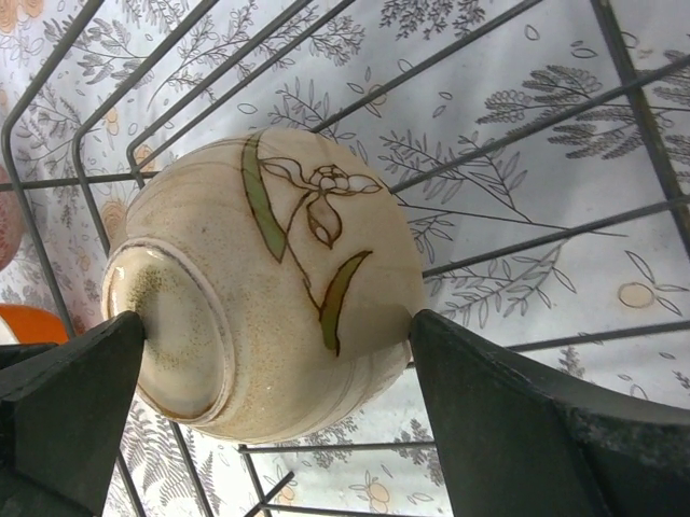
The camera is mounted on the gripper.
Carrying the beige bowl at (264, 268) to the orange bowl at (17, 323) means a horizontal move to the left in the frame.
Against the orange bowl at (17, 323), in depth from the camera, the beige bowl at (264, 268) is closer.
